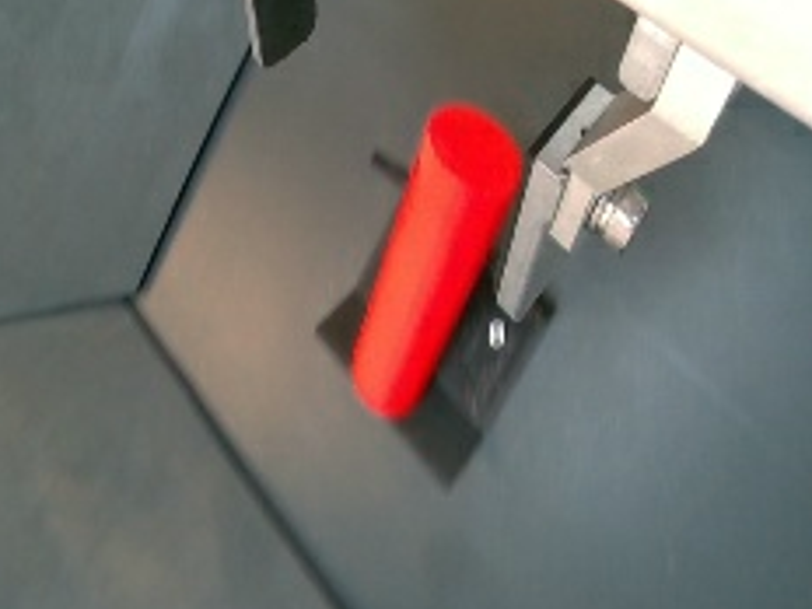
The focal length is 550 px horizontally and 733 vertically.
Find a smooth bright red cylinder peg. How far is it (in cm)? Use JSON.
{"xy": [470, 169], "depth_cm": 25.2}
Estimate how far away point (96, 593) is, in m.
0.386
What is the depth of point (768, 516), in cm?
30.1
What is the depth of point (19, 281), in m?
0.471
